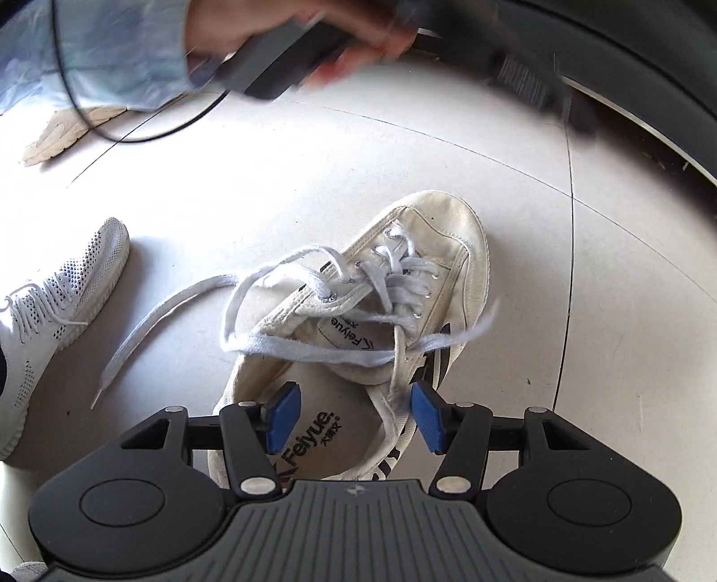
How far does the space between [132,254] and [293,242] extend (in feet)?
0.53

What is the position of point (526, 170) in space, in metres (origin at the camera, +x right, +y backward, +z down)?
(0.215, -0.377, -0.187)

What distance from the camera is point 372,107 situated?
0.44 m

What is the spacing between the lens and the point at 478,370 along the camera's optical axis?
0.764ft

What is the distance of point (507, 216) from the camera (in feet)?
1.07

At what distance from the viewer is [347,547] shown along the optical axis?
0.04 m

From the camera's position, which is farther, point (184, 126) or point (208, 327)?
point (184, 126)

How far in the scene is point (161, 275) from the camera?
0.26 meters

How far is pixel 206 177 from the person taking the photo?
33.2 centimetres

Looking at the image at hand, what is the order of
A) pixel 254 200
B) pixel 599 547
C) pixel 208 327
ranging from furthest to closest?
pixel 254 200, pixel 208 327, pixel 599 547

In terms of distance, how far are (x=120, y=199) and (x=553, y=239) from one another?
0.50 m

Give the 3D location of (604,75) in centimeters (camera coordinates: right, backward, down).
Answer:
(39.9, -33.9, -39.1)

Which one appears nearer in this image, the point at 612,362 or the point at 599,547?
the point at 599,547

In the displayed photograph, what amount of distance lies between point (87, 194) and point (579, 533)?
528 millimetres

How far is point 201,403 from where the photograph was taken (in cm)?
19.8

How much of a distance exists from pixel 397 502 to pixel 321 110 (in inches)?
19.80

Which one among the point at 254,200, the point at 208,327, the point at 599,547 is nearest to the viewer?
the point at 599,547

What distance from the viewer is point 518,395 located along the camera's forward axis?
22.3cm

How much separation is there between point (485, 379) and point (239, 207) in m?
0.27

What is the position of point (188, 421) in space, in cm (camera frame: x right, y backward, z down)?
(-4.9, -8.2, 3.1)

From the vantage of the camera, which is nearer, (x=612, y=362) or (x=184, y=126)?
(x=612, y=362)

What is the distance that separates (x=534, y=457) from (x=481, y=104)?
594mm

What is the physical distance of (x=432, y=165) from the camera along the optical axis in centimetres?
36.3
